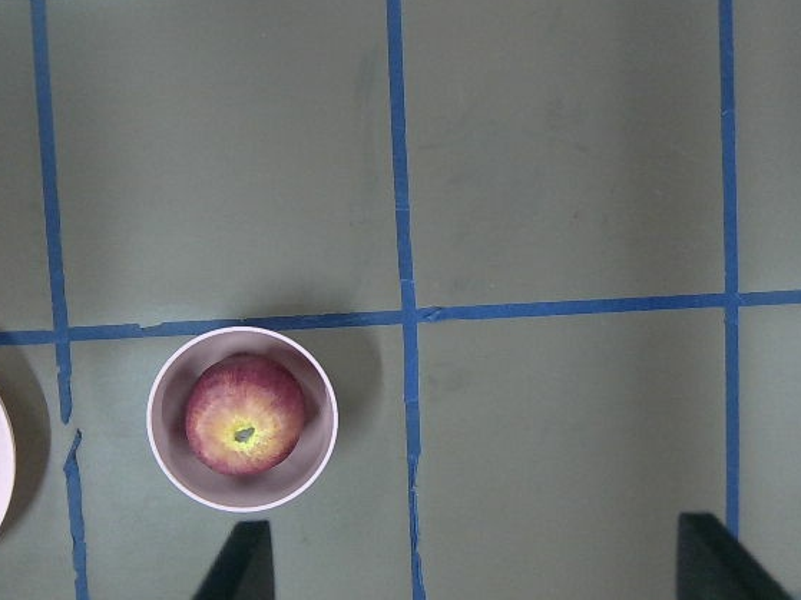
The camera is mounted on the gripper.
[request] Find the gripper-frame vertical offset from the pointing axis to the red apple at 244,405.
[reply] 39 millimetres down.
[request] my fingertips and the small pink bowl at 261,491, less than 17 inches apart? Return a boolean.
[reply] True
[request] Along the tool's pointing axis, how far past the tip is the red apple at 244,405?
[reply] ~249 millimetres.
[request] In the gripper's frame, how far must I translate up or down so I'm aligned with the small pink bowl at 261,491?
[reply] 103 millimetres down.
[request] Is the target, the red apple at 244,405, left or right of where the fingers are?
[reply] Left.
